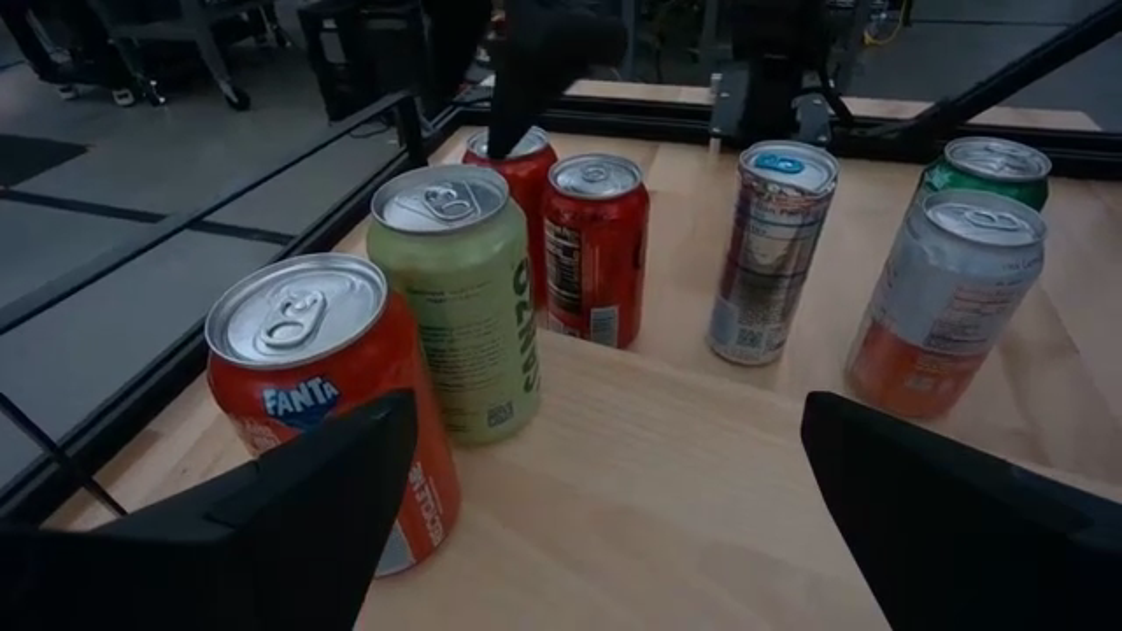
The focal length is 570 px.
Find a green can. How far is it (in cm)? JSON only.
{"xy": [446, 237], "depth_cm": 21.1}
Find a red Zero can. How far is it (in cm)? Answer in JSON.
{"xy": [593, 200], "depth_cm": 31.4}
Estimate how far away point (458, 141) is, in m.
0.667
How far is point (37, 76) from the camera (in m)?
3.177
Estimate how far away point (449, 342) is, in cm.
23.4
